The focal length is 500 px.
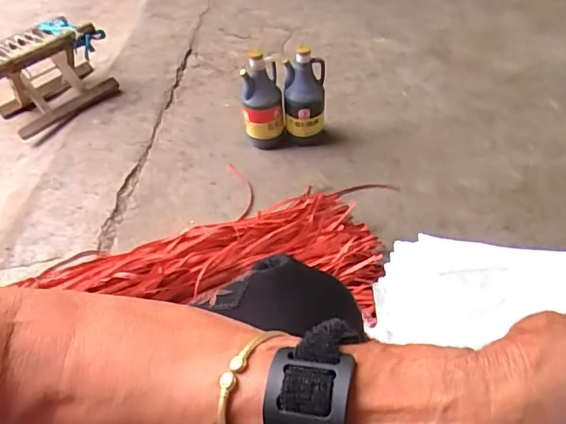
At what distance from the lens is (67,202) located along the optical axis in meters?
1.01

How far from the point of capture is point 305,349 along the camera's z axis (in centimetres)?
21.0

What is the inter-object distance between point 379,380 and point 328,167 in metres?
0.83

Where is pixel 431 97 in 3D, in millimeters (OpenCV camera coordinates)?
(356, -273, 1212)

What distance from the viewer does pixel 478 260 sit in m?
0.45

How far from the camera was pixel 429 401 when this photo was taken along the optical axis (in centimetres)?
19.2

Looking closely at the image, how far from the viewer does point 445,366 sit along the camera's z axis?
19.7 cm

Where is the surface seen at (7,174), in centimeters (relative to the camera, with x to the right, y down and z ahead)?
(-63.8, -8.7, 116.2)

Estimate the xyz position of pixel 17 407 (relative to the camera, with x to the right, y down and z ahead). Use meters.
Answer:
(-0.118, 0.087, 0.222)

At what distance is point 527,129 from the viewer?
3.696 feet

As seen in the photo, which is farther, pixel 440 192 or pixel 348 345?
pixel 440 192

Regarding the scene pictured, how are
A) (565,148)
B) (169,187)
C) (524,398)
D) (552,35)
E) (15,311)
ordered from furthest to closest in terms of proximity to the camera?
(552,35), (565,148), (169,187), (15,311), (524,398)

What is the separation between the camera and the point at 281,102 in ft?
3.31

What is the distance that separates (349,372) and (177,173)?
35.17 inches

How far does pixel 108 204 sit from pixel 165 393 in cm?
82.3

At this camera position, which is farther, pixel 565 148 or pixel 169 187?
pixel 565 148

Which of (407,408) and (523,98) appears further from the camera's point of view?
(523,98)

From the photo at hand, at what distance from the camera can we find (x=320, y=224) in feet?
2.90

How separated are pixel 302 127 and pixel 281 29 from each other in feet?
2.16

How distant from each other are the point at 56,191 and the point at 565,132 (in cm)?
111.5

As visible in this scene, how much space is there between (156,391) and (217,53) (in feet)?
4.44

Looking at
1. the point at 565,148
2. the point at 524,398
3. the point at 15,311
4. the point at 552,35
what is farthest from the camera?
the point at 552,35

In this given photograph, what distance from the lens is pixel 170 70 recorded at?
138.3cm
